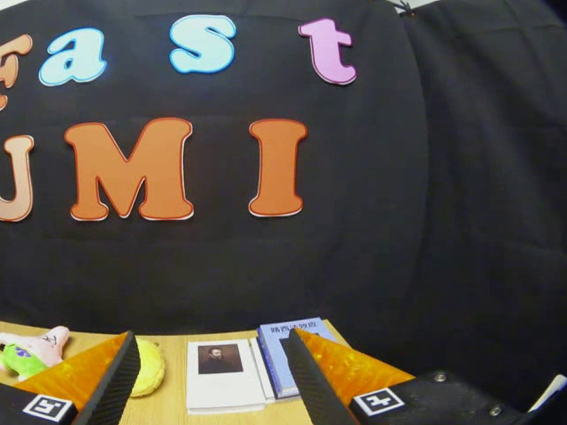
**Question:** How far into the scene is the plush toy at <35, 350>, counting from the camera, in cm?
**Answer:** 39.2 cm

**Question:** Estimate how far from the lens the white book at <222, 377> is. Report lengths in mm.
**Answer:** 516 mm

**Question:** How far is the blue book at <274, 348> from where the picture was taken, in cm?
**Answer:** 55.2 cm

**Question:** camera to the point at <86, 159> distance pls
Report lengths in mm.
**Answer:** 638 mm

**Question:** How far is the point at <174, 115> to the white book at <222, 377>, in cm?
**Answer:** 73.4 cm

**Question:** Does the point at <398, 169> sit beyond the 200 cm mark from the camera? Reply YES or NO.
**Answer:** NO

